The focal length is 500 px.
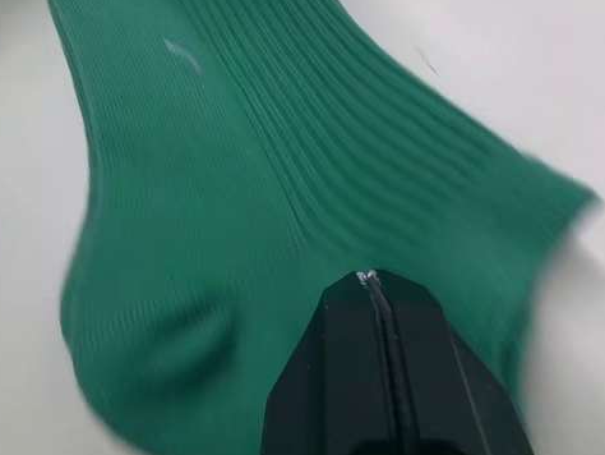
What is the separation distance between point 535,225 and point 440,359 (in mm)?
45

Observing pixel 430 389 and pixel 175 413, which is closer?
pixel 430 389

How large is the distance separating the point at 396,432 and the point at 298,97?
9.1 centimetres

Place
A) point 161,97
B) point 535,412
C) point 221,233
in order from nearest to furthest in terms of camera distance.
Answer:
1. point 535,412
2. point 221,233
3. point 161,97

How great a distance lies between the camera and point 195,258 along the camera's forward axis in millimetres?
108

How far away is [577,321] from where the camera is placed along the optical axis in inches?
3.67

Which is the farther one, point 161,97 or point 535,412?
point 161,97

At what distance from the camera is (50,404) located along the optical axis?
0.306 feet

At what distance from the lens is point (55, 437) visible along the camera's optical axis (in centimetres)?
9.1

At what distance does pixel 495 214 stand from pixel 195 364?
64 mm

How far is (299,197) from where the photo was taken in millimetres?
115

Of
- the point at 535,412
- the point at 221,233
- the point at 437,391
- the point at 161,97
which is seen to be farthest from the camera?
the point at 161,97

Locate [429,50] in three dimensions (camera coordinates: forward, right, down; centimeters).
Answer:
(13.4, 3.4, -4.7)

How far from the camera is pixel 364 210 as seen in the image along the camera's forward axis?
0.353 ft

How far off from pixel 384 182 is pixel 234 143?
0.134 ft

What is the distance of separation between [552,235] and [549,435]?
0.037 m

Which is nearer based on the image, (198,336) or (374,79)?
(198,336)

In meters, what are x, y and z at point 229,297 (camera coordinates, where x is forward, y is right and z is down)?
(0.102, -0.015, 0.014)

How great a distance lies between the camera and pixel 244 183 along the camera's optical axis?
0.120 m

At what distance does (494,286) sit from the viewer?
0.093 meters

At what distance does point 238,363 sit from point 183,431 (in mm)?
14

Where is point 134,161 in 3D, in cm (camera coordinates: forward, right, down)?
(12.5, -4.1, -1.6)

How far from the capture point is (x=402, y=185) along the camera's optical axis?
0.347ft
